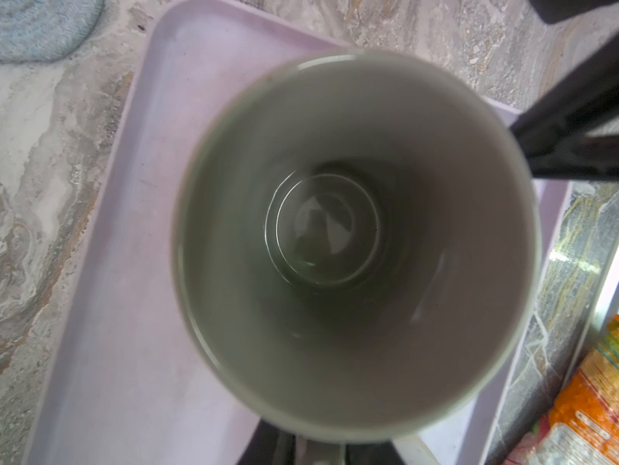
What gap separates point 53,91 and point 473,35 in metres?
0.27

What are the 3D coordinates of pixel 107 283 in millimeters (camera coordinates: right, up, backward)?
(-127, -30, -171)

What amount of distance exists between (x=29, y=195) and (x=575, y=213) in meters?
0.36

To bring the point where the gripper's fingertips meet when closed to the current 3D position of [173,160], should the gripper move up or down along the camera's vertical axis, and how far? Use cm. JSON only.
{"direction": "up", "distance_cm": 9.2}

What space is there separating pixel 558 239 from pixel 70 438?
34.4 centimetres

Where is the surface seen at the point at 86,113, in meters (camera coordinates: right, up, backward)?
(-0.140, 0.070, -0.170)

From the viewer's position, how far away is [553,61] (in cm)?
16.5

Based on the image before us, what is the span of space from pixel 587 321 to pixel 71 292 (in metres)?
0.34

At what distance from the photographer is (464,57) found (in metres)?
0.17

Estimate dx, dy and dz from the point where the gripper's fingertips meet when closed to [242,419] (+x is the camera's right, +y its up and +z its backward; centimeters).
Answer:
(-4.8, -6.5, -7.8)

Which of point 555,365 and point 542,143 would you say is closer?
point 542,143

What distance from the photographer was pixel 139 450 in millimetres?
175

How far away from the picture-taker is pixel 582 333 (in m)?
0.17

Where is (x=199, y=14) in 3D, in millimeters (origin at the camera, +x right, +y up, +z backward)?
(-66, 124, -159)

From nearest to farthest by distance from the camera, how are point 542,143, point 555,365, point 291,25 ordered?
point 542,143 → point 291,25 → point 555,365

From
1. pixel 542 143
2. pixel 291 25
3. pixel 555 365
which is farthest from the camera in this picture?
pixel 555 365

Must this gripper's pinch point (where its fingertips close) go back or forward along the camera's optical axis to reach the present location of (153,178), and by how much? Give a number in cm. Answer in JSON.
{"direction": "forward", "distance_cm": 7.2}

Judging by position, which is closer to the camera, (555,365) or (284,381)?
(284,381)

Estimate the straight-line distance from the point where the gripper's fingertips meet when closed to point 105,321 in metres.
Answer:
0.15

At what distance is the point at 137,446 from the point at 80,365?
61 mm

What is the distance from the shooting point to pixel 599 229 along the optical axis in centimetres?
17.0

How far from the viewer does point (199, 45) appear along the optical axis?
0.537ft

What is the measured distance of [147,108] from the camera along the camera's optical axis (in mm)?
164

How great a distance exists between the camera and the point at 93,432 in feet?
0.57

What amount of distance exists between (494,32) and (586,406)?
9.03 inches

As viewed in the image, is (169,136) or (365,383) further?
(169,136)

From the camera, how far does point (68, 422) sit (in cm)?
17.5
